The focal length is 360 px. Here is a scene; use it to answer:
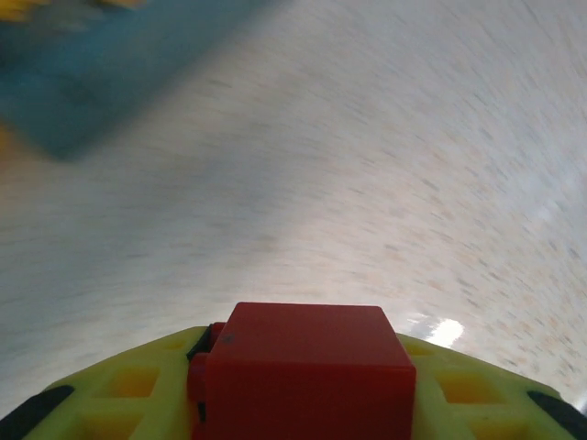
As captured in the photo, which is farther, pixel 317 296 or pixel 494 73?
pixel 494 73

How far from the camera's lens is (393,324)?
210mm

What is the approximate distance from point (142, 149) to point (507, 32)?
24.7 centimetres

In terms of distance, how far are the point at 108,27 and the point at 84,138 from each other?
0.230 ft

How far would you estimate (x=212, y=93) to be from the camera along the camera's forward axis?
217 millimetres

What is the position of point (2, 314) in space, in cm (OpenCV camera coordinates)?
(-16.2, 5.3, 19.7)

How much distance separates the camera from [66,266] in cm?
20.1

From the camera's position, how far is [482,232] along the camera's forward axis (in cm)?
21.9

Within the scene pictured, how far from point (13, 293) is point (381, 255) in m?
0.211

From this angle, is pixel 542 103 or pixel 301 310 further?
pixel 542 103

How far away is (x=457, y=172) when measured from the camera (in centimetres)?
22.2

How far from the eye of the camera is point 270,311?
0.084 meters

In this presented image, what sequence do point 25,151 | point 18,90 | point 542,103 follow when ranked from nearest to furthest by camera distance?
point 18,90, point 25,151, point 542,103

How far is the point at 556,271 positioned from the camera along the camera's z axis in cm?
21.9

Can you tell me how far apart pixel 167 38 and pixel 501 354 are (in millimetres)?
279

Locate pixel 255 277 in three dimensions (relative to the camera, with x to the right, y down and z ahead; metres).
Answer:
(-0.022, 0.034, 0.208)

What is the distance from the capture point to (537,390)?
6.0 centimetres

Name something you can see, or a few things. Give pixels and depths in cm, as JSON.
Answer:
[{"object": "red brick", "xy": [307, 367], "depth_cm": 6.1}]
